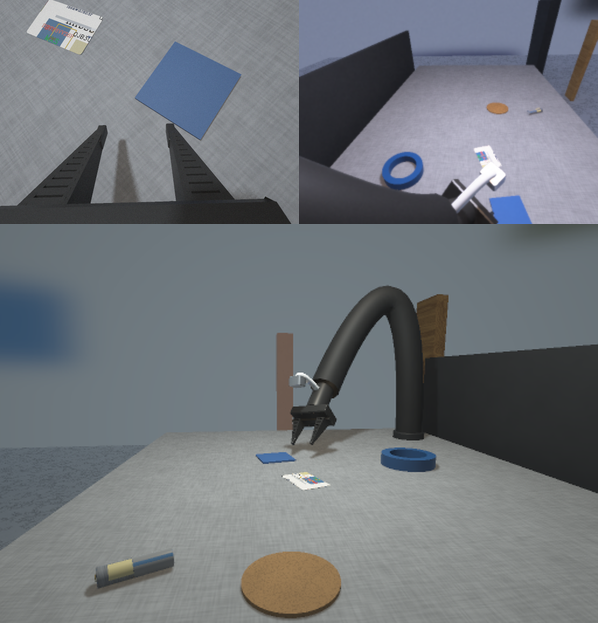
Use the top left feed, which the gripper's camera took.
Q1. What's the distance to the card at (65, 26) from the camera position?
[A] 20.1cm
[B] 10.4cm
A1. A

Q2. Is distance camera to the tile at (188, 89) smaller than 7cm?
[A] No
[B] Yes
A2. A

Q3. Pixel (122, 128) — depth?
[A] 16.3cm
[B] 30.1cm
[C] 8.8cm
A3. A

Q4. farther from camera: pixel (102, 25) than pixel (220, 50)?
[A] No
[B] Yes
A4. B

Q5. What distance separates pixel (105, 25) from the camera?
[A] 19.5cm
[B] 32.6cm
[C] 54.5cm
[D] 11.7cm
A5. A

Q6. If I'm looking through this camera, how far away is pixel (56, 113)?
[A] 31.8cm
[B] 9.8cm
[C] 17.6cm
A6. C

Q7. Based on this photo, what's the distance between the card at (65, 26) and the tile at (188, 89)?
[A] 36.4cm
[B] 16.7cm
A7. B

